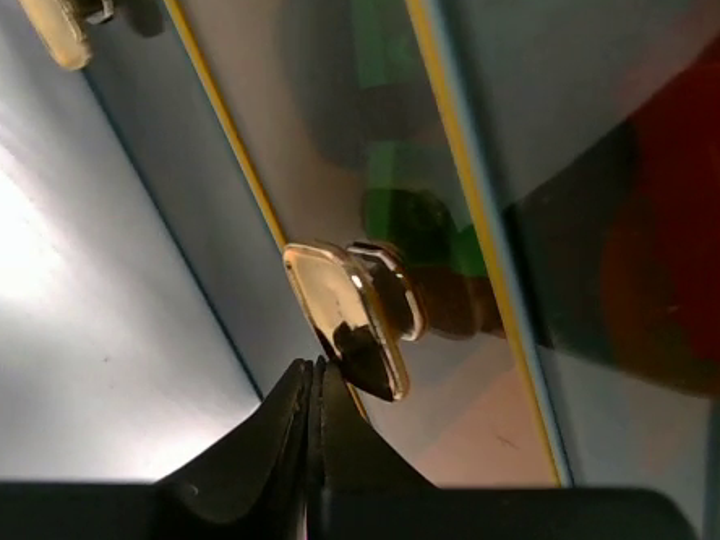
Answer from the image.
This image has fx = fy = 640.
What distance separates the spot at pixel (x=383, y=330) from the spot at pixel (x=430, y=7), in meters? -> 0.062 m
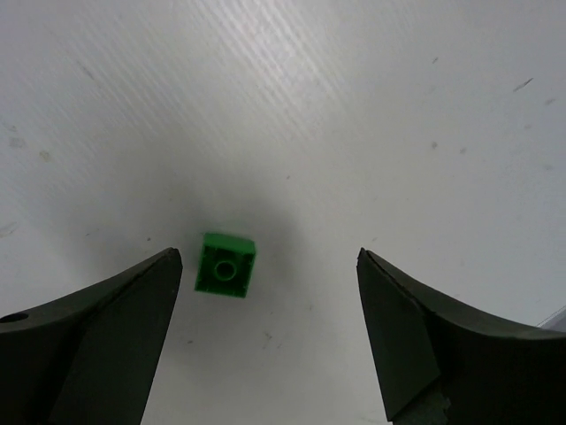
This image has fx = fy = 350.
What distance separates the spot at pixel (x=203, y=135) from the spot at pixel (x=112, y=290), in meters? -> 0.128 m
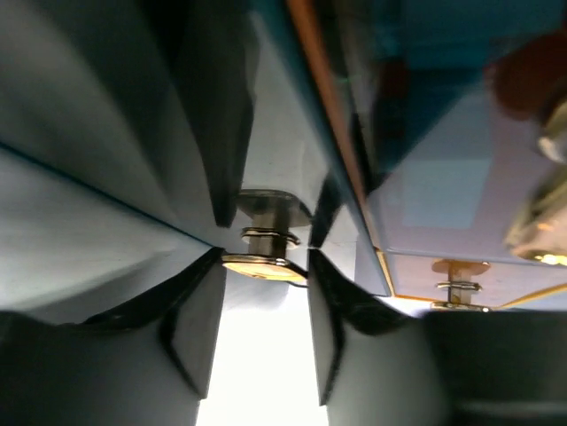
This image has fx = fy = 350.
What distance separates the spot at pixel (x=398, y=390) from the spot at pixel (x=508, y=187), in meters? -> 0.049 m
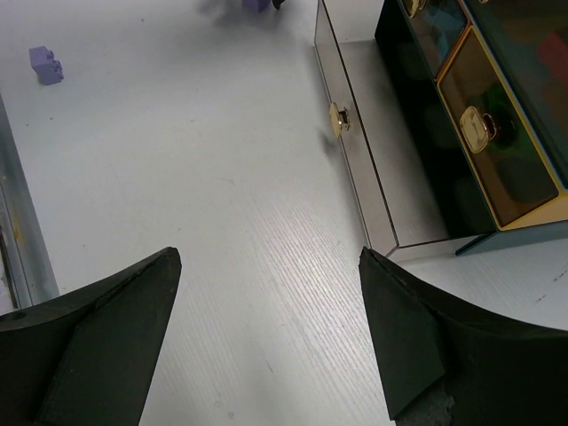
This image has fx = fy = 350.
What distance separates the spot at pixel (x=522, y=76) from the spot at pixel (x=68, y=118), in meters? -> 0.480 m
